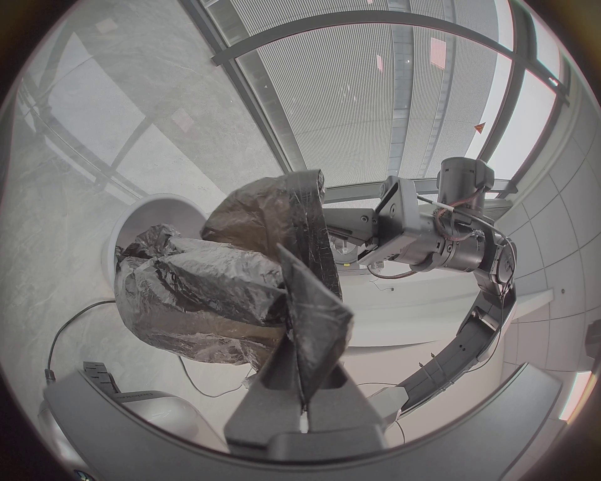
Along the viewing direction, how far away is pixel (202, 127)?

About 53.5 cm

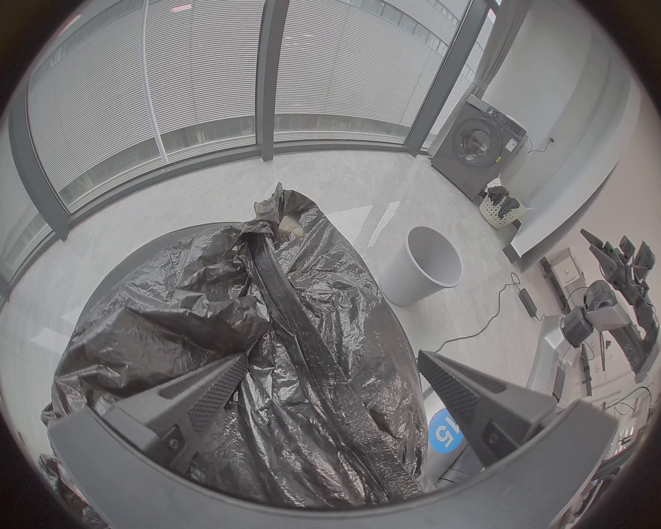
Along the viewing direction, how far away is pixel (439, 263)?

About 59.3 cm

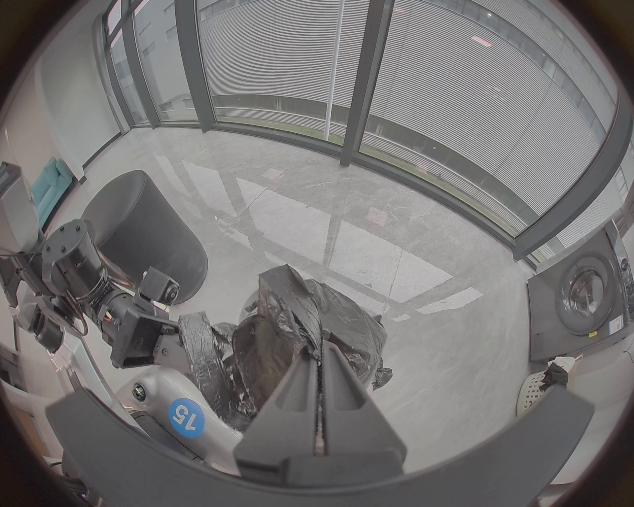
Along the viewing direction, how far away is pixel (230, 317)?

About 59.5 cm

